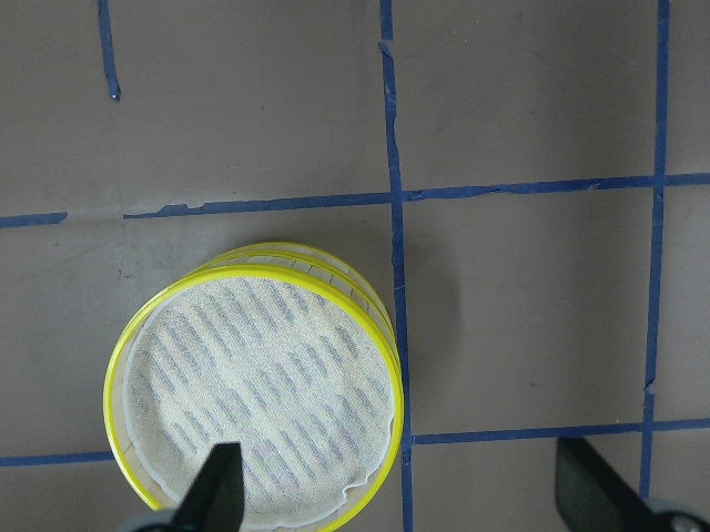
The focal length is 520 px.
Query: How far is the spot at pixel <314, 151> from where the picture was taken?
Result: 0.456 m.
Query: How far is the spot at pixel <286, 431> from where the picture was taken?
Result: 0.408 m.
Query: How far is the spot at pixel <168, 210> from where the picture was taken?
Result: 0.467 m.
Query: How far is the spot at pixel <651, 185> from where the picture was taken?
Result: 0.459 m.
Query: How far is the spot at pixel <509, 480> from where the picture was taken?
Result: 0.512 m.
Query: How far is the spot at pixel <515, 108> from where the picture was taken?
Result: 0.448 m.
